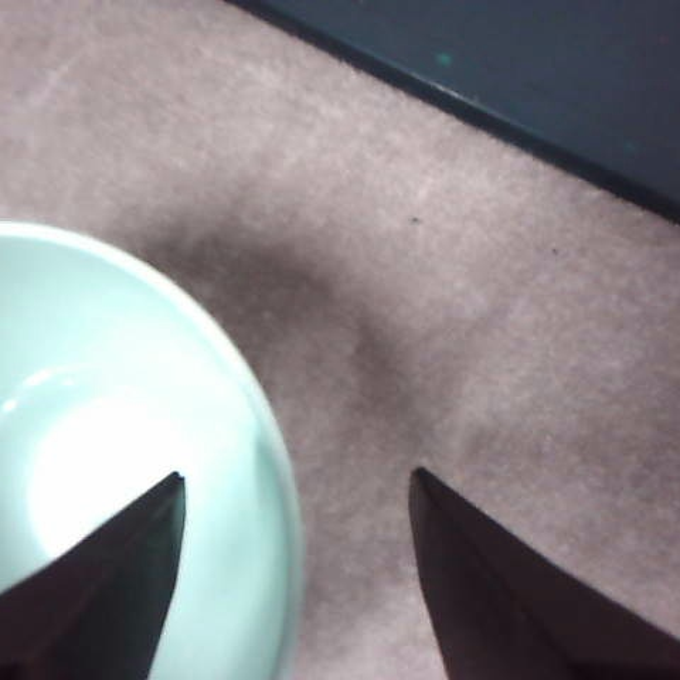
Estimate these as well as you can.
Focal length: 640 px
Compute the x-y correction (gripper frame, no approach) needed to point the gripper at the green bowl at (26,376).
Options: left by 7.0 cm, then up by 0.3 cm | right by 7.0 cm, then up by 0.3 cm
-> left by 7.0 cm, then up by 0.3 cm
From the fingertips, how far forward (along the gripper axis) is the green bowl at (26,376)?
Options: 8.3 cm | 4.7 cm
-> 4.7 cm
